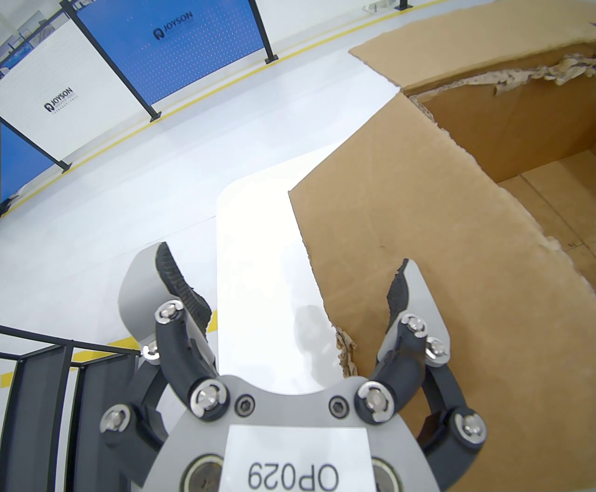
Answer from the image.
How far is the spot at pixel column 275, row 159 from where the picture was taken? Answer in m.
1.46
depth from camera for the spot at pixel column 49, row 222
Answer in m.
2.01
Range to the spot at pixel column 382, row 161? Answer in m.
0.15
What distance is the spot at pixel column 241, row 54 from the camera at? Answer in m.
2.17
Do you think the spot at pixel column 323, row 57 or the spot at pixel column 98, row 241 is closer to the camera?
spot at pixel column 98, row 241
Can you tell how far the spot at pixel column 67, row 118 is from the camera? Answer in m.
2.19
